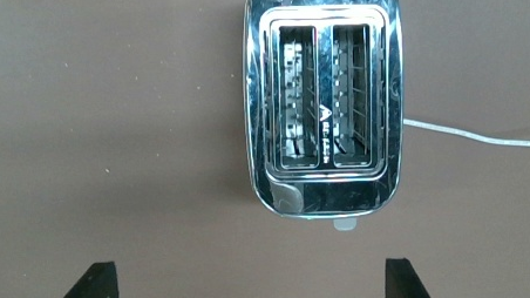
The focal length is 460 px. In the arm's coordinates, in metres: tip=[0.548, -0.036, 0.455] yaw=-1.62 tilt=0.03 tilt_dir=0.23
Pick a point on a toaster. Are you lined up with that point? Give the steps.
Toaster: pixel (324, 183)
Going straight down, the gripper lands at: (270, 139)
Gap right in the picture ≈ 0.052 m
Gap up in the picture ≈ -0.045 m
Picture right, in the arm's axes = (cos(yaw), sin(yaw)) = (cos(-1.62), sin(-1.62)) = (-0.049, -0.999)
Picture up, in the arm's axes = (-sin(yaw), cos(yaw)) = (0.999, -0.049)
Move = gap right × picture right + gap up × picture up = 0.052 × (-0.049, -0.999) + (-0.045) × (0.999, -0.049) = (-0.048, -0.050) m
New position = tip + move = (0.548, -0.036) + (-0.048, -0.050) = (0.500, -0.086) m
Length of the move = √((-0.048)² + (-0.050)²) = 0.069 m
Lined up (within 0.02 m)? 0.069 ≥ 0.02, so no
